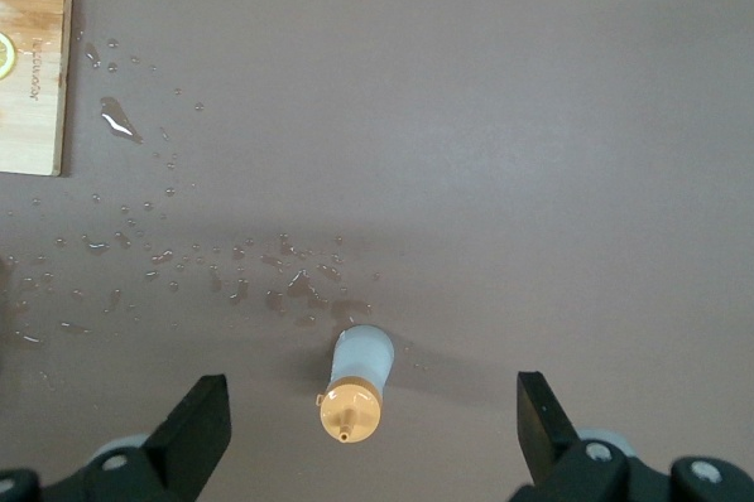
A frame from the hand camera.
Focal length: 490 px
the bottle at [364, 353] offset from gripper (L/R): Left: 1.2in
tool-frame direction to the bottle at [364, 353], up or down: Down
